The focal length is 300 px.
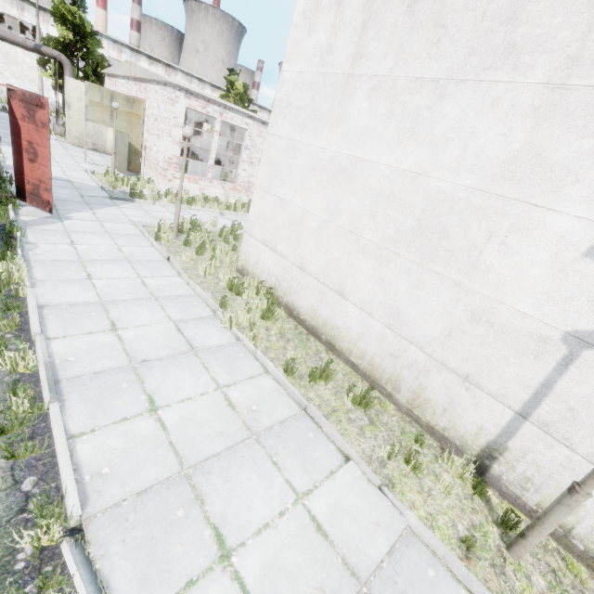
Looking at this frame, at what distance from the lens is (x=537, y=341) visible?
4062mm

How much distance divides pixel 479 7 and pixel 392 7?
156 cm

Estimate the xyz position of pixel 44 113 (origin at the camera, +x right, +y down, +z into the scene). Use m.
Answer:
(-6.58, -4.77, 7.73)

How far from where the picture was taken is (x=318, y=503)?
3600mm

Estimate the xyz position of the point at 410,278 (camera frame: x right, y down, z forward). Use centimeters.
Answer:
(201, -32, 526)

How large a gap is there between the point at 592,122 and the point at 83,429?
7.09m

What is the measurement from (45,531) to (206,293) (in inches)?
207

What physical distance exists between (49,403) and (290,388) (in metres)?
3.25

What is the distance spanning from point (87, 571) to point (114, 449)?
119 centimetres

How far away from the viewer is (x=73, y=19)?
2236cm

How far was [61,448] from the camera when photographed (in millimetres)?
3182

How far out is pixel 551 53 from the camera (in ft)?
12.2

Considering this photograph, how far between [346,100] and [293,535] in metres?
7.08

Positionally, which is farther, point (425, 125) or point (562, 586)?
point (425, 125)

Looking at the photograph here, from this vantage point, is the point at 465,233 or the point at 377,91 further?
the point at 377,91

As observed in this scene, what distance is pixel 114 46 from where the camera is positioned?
36219 mm

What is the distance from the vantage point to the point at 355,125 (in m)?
5.80

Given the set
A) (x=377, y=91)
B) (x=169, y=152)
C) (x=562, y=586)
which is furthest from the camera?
(x=169, y=152)

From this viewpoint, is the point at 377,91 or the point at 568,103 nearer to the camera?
the point at 568,103

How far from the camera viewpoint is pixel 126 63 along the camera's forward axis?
681 inches

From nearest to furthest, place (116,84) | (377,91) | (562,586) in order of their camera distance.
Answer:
(562,586), (377,91), (116,84)

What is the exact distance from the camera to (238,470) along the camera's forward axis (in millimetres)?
3688

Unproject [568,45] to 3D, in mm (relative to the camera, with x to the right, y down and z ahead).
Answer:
(3303, -3054, 3613)
